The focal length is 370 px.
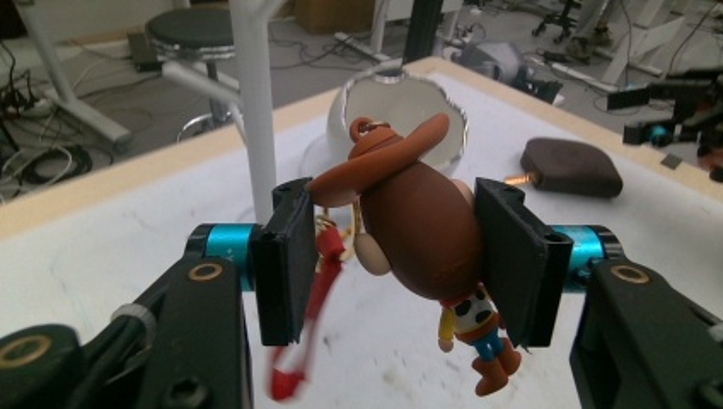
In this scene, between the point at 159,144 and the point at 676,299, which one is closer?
the point at 676,299

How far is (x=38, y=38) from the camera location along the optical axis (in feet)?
4.157

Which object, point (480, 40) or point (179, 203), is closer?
point (179, 203)

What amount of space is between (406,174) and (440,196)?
11mm

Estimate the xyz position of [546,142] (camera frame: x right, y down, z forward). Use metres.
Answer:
(0.239, -0.078, 0.470)

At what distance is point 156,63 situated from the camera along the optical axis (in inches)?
71.67

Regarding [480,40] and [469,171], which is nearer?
[469,171]

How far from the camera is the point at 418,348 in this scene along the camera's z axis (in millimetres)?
275

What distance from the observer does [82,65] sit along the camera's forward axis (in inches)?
70.66

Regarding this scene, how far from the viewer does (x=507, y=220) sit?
0.087m

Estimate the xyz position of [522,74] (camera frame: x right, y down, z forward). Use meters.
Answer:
(0.846, -0.673, 1.911)

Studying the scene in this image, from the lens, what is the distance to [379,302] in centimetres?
29.9

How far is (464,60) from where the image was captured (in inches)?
80.19

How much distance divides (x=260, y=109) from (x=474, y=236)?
189 mm

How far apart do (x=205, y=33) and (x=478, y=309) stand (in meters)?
1.090

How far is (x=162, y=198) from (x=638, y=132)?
1.533ft

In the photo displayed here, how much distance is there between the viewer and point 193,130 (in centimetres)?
137.4
